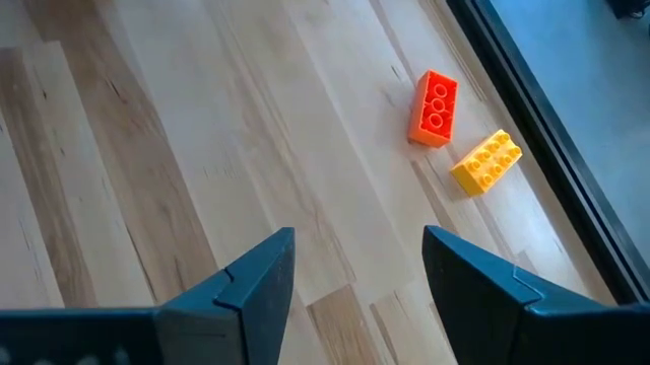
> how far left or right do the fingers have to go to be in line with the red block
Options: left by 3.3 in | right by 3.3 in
right by 3.3 in
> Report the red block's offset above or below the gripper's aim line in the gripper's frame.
up by 0.6 in
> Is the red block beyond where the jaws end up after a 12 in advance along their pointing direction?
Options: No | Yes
No
